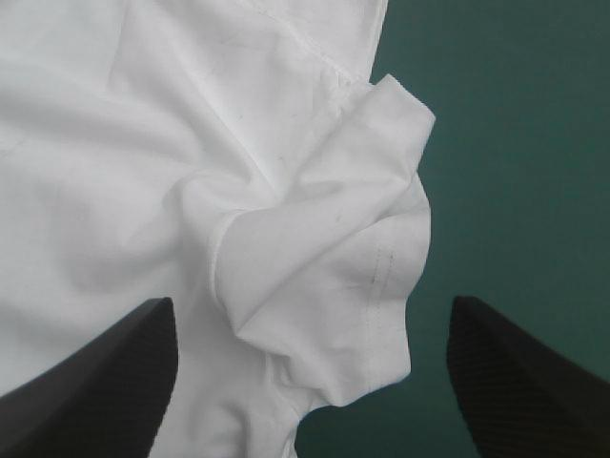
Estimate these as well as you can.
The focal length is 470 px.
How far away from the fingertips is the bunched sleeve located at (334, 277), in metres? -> Approximately 0.100 m.
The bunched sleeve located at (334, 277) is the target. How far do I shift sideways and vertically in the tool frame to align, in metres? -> Right by 0.012 m and down by 0.036 m.
